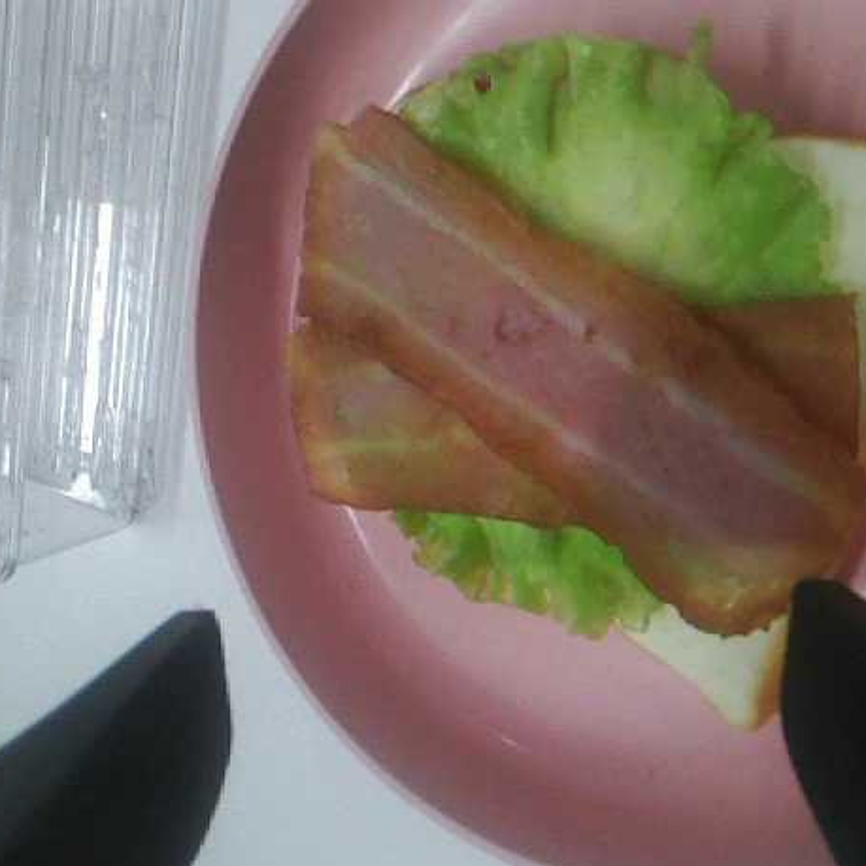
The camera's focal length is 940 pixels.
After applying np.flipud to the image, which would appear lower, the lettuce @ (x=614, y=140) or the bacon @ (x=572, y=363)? the lettuce
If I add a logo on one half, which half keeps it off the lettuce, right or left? left
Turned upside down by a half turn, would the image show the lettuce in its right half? no
